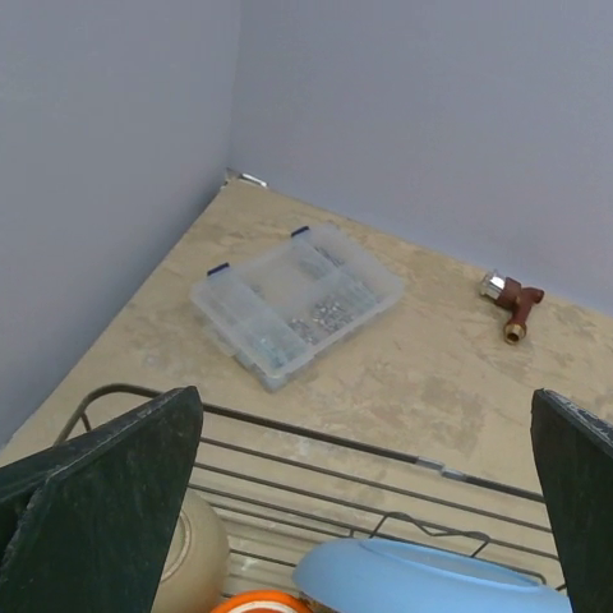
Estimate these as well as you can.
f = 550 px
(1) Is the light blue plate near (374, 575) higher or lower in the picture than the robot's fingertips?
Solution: The light blue plate near (374, 575) is lower in the picture.
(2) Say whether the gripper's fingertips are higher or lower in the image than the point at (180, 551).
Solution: The gripper's fingertips are higher in the image.
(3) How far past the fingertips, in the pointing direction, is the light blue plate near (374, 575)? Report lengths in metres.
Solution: The approach depth from the fingertips to the light blue plate near (374, 575) is about 0.009m.
